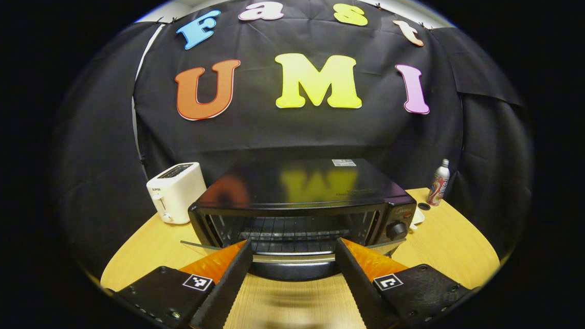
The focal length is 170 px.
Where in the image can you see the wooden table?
(448, 243)

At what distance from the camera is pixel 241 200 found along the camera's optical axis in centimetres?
20.1

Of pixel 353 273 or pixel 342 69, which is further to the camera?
pixel 342 69

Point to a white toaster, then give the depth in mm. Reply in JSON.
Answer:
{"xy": [177, 191], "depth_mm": 364}

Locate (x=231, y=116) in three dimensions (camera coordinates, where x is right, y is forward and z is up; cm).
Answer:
(-24.1, 59.0, 21.7)

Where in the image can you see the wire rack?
[290,233]

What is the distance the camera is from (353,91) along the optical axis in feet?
1.92

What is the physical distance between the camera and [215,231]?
215 mm

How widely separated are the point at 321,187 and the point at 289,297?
22.9 cm

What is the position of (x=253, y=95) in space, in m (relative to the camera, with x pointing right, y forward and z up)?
(-0.154, 0.581, 0.308)

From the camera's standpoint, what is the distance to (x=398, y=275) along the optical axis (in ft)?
0.18

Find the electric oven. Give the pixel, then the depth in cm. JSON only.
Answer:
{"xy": [301, 207], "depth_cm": 18.0}

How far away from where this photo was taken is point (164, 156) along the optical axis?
595 millimetres

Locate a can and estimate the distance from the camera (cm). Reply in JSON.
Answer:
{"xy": [438, 182], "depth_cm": 38.2}

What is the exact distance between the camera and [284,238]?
303 mm

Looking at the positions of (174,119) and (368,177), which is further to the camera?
(174,119)

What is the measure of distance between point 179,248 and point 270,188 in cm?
32.5

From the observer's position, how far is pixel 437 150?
0.61 meters

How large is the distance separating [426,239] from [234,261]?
44.4 cm

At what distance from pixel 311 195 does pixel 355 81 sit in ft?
2.02

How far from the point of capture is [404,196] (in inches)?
7.29

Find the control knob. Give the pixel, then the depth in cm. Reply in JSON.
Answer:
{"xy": [396, 229], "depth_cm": 17.8}

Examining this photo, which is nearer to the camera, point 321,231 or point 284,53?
point 321,231
